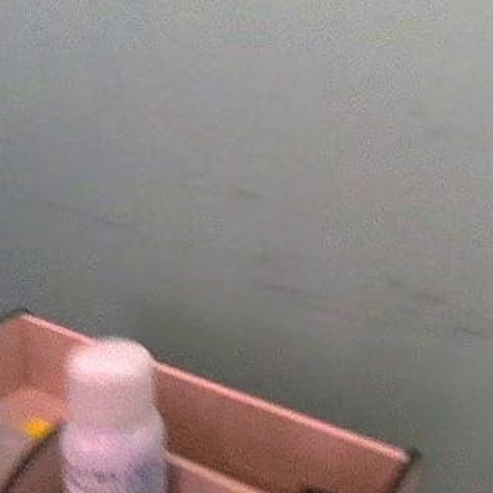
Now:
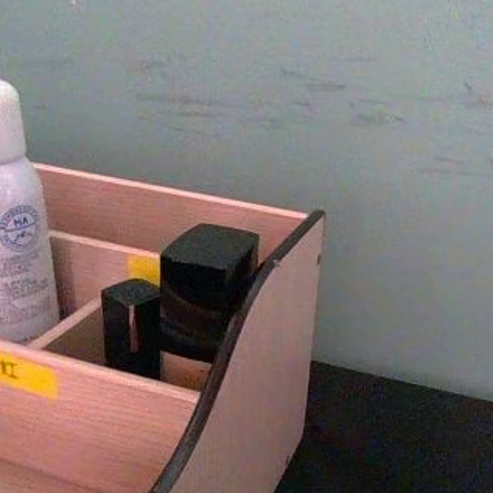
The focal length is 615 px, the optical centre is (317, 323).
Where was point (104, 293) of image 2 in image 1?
out of view
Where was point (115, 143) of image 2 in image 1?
[228, 319]
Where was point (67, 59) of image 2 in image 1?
[192, 246]
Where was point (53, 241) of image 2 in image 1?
[169, 467]
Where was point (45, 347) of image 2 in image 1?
out of view
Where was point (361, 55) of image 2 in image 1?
[465, 275]
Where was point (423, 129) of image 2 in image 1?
out of view
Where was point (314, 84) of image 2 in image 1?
[418, 295]
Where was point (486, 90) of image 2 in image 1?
out of view
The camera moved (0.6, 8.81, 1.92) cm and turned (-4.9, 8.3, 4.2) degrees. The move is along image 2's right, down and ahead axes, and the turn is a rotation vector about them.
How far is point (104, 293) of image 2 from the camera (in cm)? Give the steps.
Match in image 1: out of view, so can't triangulate
Depth by eye ≈ 23.8 cm
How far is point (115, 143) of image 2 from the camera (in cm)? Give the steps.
Match in image 1: (228, 319)
Lens distortion: small
Without the rotation = (228, 319) rotated by (4.9, -8.3, -4.2) degrees = (132, 275)
Disparity in y = 275 − 143 = 132 px
Pixels from centre = 275 − 323 = -48 px
Depth = (focal length × move down − pixels from centre × move ahead) ÷ disparity = (615 × 8.81 − (-48) × 1.92) ÷ 132 = (5418.15 − (-92.16)) ÷ 132 = 5510.31 ÷ 132 = 41.7 cm
